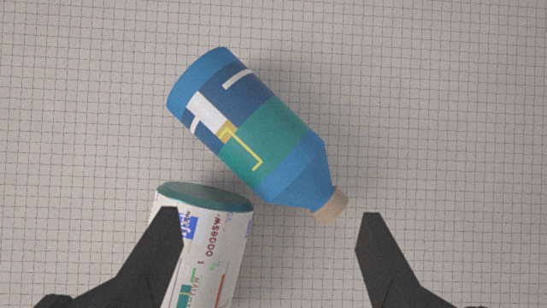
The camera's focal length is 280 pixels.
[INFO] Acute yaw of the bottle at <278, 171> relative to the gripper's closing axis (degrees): 42
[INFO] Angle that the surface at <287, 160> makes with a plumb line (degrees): 89
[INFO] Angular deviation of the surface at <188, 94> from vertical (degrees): 66
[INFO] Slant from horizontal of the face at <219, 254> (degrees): 35
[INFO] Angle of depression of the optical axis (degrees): 87
